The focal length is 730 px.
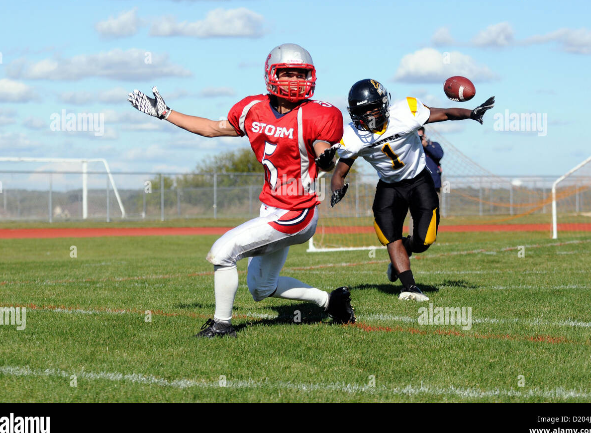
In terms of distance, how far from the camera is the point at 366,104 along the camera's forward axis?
7.06 metres

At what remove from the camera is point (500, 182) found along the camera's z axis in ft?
122

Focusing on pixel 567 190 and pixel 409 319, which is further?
pixel 567 190

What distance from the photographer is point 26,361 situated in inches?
188

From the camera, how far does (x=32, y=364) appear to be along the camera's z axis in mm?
4716

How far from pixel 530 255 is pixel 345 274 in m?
3.53

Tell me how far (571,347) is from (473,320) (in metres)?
1.19

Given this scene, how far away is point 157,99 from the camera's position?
5798 mm

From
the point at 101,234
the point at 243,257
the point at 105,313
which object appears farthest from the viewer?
the point at 101,234

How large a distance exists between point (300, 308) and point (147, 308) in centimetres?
146

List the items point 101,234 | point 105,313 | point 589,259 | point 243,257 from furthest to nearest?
1. point 101,234
2. point 589,259
3. point 105,313
4. point 243,257

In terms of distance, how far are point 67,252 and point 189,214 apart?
17385mm

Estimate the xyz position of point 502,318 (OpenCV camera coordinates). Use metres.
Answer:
(1.78, 0.88, 6.27)

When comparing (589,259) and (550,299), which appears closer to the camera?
(550,299)

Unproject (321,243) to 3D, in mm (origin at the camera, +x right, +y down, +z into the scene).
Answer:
(601, 630, 17113)

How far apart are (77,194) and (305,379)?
31.1 m

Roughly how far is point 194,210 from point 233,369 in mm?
30875

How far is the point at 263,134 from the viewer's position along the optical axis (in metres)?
5.40

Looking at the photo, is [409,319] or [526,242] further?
[526,242]

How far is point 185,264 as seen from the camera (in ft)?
39.6

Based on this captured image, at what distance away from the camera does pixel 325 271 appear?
1060cm

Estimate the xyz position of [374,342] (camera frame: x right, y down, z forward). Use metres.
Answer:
(0.57, 0.91, 5.26)
